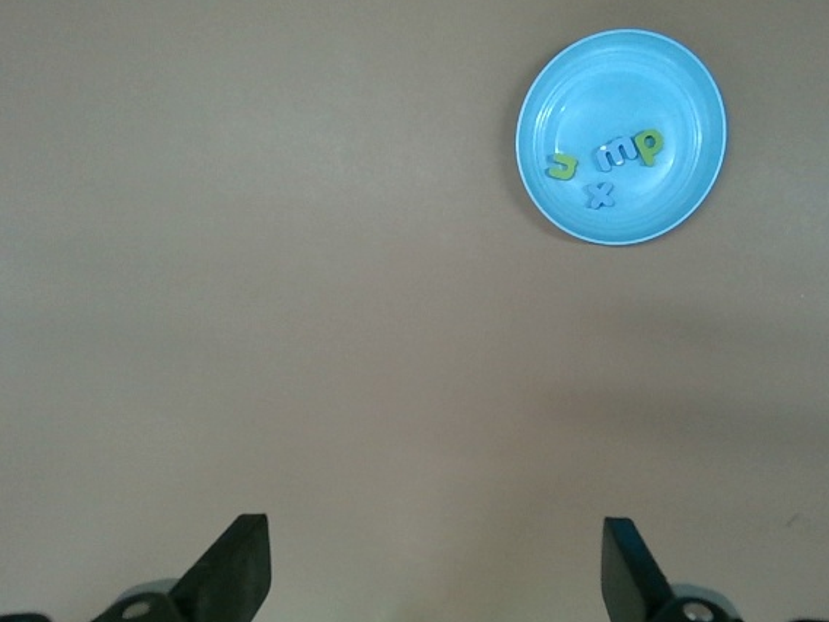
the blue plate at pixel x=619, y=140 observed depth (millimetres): 555
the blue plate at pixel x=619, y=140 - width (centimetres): 20
